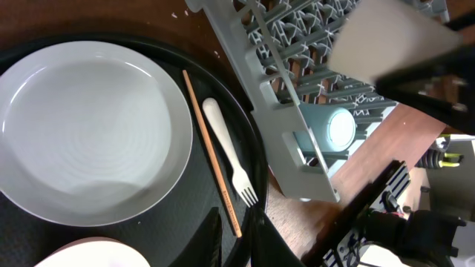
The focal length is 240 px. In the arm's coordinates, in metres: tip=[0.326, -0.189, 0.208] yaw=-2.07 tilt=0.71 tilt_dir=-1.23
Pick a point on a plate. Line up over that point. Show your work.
Plate: at (98, 130)
Where the gripper would land: (146, 169)
Gap right in the picture ≈ -0.050 m
Gap up in the picture ≈ 0.044 m
Picture right, in the arm's axes = (cos(yaw), sin(yaw)) = (cos(-2.07), sin(-2.07)) = (-0.479, -0.878)
Picture up, in the arm's axes = (-sin(yaw), cos(yaw)) = (0.878, -0.479)
Move = gap right × picture right + gap up × picture up = -0.050 × (-0.479, -0.878) + 0.044 × (0.878, -0.479) = (0.063, 0.023) m
New position = tip + move = (0.326, -0.189) + (0.063, 0.023) = (0.389, -0.166) m
Distance to move = √(0.063² + 0.023²) = 0.067 m
Already lined up (within 0.02 m)? 0.067 ≥ 0.02, so no
